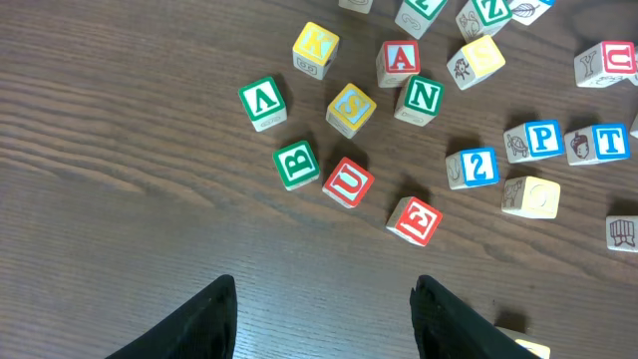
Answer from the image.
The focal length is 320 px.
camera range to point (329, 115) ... 274 mm.
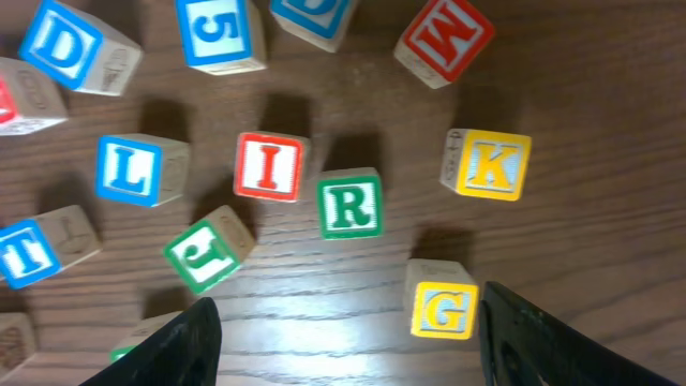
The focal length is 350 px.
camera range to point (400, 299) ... 205 mm.
